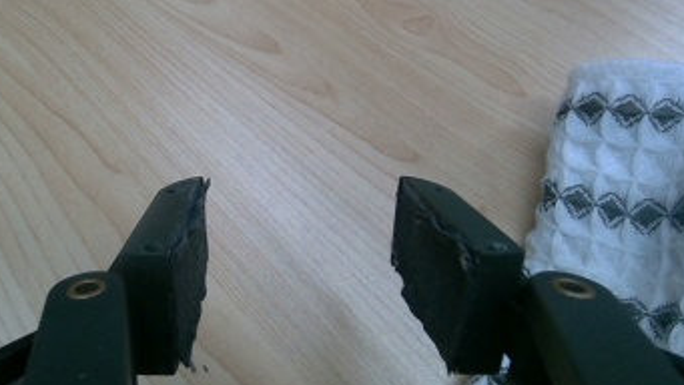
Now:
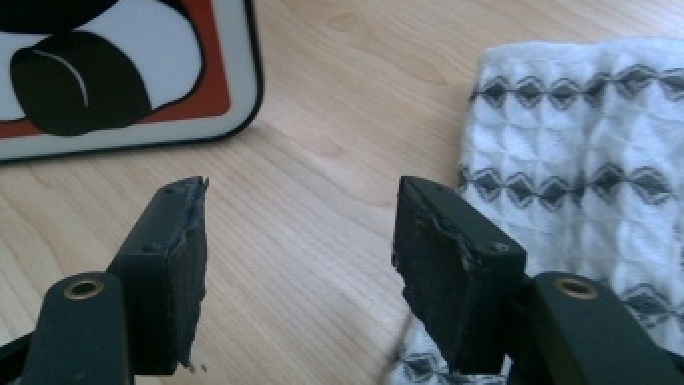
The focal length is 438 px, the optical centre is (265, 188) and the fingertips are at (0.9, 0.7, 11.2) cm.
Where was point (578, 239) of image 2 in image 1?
[680, 265]
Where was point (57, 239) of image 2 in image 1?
[124, 224]
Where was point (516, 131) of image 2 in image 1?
[611, 149]
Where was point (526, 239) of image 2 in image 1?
[615, 260]
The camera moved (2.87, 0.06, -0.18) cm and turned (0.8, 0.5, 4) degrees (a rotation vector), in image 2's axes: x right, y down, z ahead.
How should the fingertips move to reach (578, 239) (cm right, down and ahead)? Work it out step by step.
Same point in image 1: (680, 265)
Lens distortion: small
Without the rotation = (680, 265) rotated by (-0.8, -0.5, -4) degrees = (678, 242)
Disparity in x = 678 - 578 = 100 px
Pixels from centre = 678 - 265 = 413 px
Depth = (focal length · move right - pixels from centre · move ahead) / disparity = (438 · 2.87 - 413 · (-0.18)) / 100 = (1257.06 - (-74.34)) / 100 = 1331.4 / 100 = 13.3 cm
Right of the camera = (x - centre x) · depth / focal length = (578 - 265) · 13.3 / 438 = 9.5 cm
Down from the camera = (y - centre y) · depth / focal length = (239 - 188) · 13.3 / 438 = 1.5 cm
Offset = (right, down, depth) - fingertips = (9.5, 1.5, 13.3) - (0.9, 0.7, 11.2) = (8.6, 0.8, 2.1) cm
Between the fingers? no
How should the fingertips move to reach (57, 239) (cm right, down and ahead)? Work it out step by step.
Same point in image 1: (124, 224)
Lens distortion: small
Without the rotation = (124, 224) rotated by (-0.8, -0.5, -4) degrees = (123, 240)
Disparity in x = 123 - 57 = 66 px
Pixels from centre = 123 - 265 = -142 px
Depth = (focal length · move right - pixels from centre · move ahead) / disparity = (438 · 2.87 - (-142) · (-0.18)) / 66 = (1257.06 - 25.56) / 66 = 1231.5 / 66 = 18.7 cm
Right of the camera = (x - centre x) · depth / focal length = (57 - 265) · 18.7 / 438 = -8.9 cm
Down from the camera = (y - centre y) · depth / focal length = (239 - 188) · 18.7 / 438 = 2.2 cm
Offset = (right, down, depth) - fingertips = (-8.9, 2.2, 18.7) - (0.9, 0.7, 11.2) = (-9.8, 1.5, 7.5) cm
Between the fingers? no
